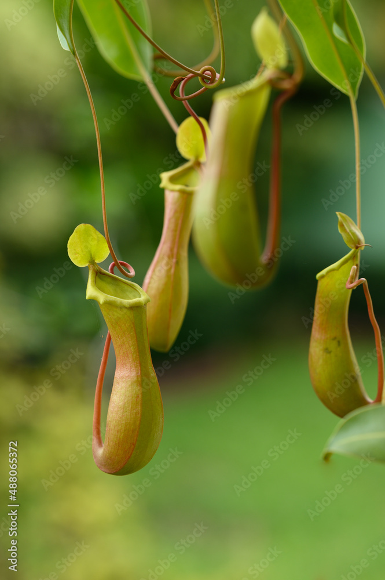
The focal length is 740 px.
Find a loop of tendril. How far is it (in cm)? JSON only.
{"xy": [189, 78], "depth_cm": 38.8}
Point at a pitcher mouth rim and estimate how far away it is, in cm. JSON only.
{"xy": [110, 297], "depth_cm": 36.4}
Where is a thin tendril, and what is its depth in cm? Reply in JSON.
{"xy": [357, 156], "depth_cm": 38.8}
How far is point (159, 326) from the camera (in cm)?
43.0
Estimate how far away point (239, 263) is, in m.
0.560
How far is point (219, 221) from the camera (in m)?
0.554
